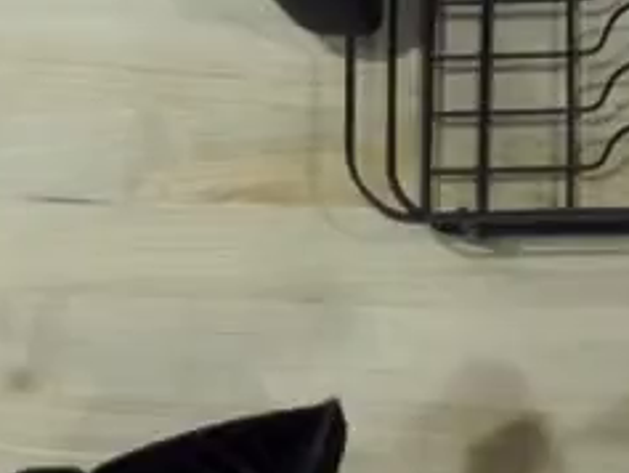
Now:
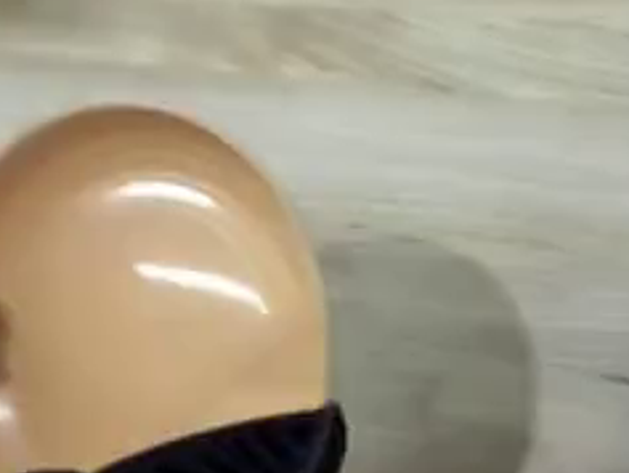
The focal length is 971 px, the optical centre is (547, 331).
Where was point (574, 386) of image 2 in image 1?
[4, 212]
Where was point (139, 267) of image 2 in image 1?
out of view
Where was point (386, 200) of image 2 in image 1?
out of view
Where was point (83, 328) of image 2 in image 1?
out of view
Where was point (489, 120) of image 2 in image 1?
out of view
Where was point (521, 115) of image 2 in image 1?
out of view
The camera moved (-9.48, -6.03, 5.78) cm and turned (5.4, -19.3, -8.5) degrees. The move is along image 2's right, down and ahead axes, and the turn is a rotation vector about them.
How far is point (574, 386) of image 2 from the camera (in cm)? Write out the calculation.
Match in image 1: (4, 212)
Lens distortion: small
With the camera's turn undone = (4, 212) rotated by (-5.4, 19.3, 8.5) degrees = (393, 266)
Disparity in x = 393 - 574 = -181 px
Pixels from centre = 393 - 547 = -154 px
Depth = (focal length * move right - pixels from centre * move ahead) / disparity = (971 * (-9.48) - (-154) * 5.78) / (-181) = (-9205.08 - (-890.12)) / (-181) = -8314.96 / (-181) = 45.9 cm
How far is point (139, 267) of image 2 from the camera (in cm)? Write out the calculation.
Match in image 1: out of view, so can't triangulate
Estimated depth ~ 36.2 cm
